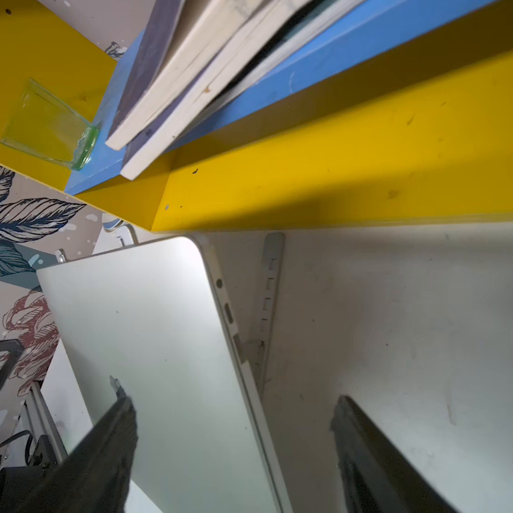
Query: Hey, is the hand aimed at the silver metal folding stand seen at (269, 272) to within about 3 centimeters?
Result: No
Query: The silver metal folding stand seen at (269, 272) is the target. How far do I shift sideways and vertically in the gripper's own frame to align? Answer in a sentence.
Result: It's 31 millimeters to the right and 63 millimeters down in the gripper's frame.
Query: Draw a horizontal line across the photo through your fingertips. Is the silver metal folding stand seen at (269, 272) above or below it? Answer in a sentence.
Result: The silver metal folding stand seen at (269, 272) appears above the fingertips in the photo.
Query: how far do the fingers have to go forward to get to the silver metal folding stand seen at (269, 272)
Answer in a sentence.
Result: The gripper's remaining advance to be level with the silver metal folding stand seen at (269, 272) is 176 millimeters.
